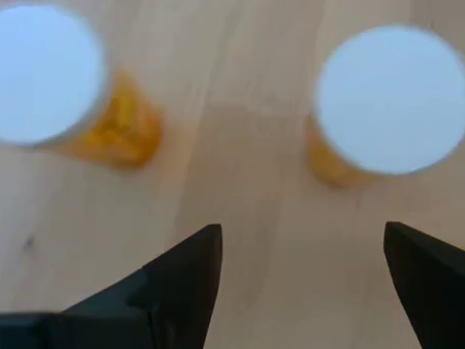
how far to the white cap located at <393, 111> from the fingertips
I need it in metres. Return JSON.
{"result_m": 0.048}
